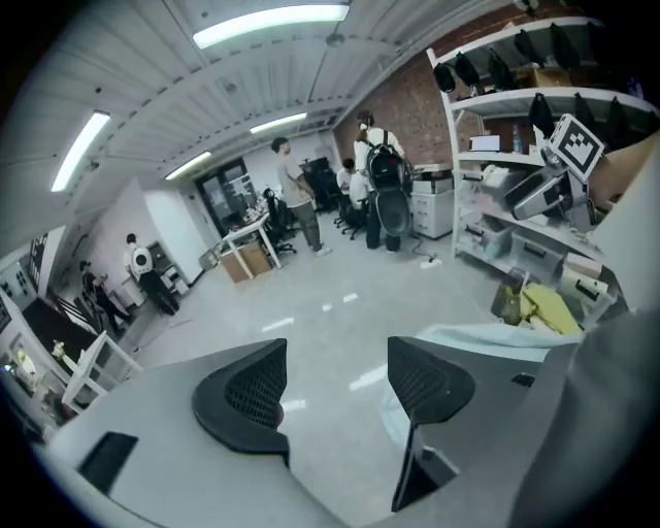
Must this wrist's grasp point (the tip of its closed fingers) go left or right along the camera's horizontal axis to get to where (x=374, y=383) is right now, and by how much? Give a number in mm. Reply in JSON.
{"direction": "right", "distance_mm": 220}

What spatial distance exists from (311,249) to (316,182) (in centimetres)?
308.7

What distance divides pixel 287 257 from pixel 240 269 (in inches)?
30.66

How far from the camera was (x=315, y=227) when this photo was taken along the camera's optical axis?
7.163ft

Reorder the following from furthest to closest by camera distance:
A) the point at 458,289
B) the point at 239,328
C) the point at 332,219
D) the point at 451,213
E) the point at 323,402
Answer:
the point at 332,219 > the point at 451,213 > the point at 239,328 > the point at 458,289 > the point at 323,402

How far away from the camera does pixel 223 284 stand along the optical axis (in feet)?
7.926

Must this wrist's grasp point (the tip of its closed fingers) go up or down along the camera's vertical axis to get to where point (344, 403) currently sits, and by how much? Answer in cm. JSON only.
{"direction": "down", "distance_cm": 72.9}

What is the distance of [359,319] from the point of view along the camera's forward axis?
117.9cm

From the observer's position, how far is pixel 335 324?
119.7 cm

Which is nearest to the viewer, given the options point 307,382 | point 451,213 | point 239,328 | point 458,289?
point 307,382

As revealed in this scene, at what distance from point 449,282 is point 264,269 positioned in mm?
2379

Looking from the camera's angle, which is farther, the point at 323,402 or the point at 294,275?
the point at 294,275

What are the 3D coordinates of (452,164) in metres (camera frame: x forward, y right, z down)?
(1.487, 1.461, -1.218)

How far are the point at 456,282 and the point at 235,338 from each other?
2125mm

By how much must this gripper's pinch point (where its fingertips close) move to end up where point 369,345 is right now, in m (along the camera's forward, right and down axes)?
(0.854, 0.226, 0.512)

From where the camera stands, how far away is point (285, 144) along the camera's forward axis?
1670 mm

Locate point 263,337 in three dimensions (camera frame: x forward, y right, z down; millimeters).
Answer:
(1242, -635, 676)

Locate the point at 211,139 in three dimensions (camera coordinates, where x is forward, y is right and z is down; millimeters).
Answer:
(2351, -2682, -2676)

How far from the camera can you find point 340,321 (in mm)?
1210

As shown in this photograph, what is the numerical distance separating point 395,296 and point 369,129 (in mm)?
1563

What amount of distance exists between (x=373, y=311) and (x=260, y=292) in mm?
1447

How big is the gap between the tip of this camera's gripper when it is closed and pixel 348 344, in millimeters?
1047

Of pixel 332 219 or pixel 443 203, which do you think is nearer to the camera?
pixel 443 203

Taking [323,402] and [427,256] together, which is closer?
[323,402]

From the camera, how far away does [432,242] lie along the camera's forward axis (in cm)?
179.3

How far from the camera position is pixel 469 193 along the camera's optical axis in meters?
0.941

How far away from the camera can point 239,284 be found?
7.366 feet
